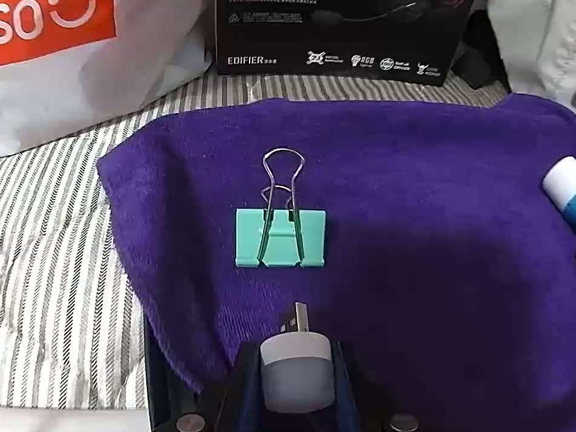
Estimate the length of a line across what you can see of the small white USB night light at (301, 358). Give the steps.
True span ≈ 2.1 cm
Opposite edges: (262, 361), (331, 356)
Apparent span = √((331 − 262)² + (361 − 356)²) = 69 px
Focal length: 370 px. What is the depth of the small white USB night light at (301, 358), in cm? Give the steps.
Distance = focal length × true span ÷ apparent span = 370 × 2.1 ÷ 69 = 11.3 cm
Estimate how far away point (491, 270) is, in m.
0.186
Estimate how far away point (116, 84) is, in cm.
20.3
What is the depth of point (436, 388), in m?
0.148
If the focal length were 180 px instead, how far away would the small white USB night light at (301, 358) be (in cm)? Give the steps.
Distance = focal length × true span ÷ apparent span = 180 × 2.1 ÷ 69 = 5.5 cm
